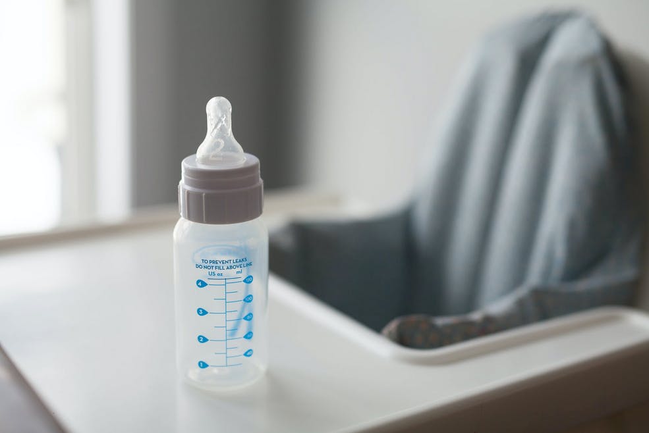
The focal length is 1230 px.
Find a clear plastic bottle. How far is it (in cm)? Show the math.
Location: (221, 261)
Endpoints: (219, 97), (221, 387)
Span in the image = √((221 − 219)² + (387 − 97)²) = 290 px
True span ≈ 16.0 cm
Depth = focal length × true span / span in the image = 1230 × 16.0 / 290 = 67.9 cm
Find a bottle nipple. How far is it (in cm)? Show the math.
Location: (219, 137)
Endpoints: (217, 96), (221, 166)
Span in the image = √((221 − 217)² + (166 − 96)²) = 70 px
True span ≈ 3.8 cm
Depth = focal length × true span / span in the image = 1230 × 3.8 / 70 = 66.8 cm
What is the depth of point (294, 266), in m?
0.983
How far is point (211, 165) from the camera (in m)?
0.665
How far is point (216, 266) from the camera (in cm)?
67.2
